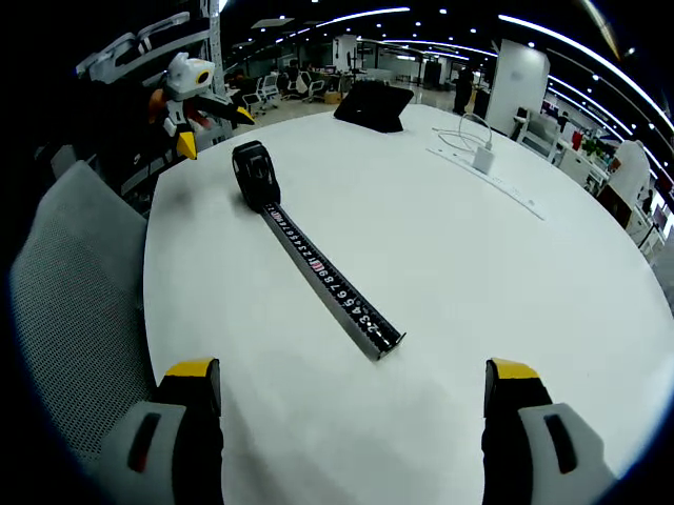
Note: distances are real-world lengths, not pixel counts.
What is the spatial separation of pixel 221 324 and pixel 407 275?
0.606 ft

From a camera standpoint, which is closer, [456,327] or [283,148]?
[456,327]

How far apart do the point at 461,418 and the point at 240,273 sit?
0.247 meters

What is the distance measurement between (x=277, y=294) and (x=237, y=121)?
13.66 inches

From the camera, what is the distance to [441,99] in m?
4.382

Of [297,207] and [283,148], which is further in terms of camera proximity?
[283,148]

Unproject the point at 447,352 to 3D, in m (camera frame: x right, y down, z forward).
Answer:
(0.085, 0.079, 0.162)

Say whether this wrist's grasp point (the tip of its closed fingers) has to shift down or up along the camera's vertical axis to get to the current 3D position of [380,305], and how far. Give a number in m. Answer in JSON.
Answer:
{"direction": "up", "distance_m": 0.020}

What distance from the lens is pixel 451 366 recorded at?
15.4cm

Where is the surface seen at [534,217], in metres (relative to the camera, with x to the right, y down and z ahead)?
(0.342, -0.075, 0.293)

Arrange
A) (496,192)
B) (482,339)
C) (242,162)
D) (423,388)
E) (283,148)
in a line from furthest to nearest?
(283,148) → (496,192) → (242,162) → (482,339) → (423,388)

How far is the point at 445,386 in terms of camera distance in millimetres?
143

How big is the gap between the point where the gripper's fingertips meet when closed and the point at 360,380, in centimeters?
4.1

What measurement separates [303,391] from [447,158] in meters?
0.482

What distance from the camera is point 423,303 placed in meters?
0.194

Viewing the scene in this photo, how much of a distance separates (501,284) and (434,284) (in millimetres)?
86

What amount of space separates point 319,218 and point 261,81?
4.870m

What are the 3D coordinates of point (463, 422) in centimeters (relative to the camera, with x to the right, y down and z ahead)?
(9.2, 12.8, 12.1)

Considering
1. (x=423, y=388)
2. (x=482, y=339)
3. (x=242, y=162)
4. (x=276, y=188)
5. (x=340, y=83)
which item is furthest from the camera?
(x=340, y=83)

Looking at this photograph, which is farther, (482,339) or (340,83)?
(340,83)

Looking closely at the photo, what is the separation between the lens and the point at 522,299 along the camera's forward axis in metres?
0.190

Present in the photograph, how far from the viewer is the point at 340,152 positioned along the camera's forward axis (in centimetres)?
41.0

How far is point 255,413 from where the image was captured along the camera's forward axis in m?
0.130

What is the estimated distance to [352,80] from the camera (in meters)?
3.918

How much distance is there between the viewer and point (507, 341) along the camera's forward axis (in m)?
0.162

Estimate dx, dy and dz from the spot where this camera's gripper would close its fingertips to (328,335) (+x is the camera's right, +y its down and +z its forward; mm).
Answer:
(-18, 1, 51)

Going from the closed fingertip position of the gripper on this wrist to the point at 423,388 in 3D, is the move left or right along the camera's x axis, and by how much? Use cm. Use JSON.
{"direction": "right", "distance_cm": 5.6}
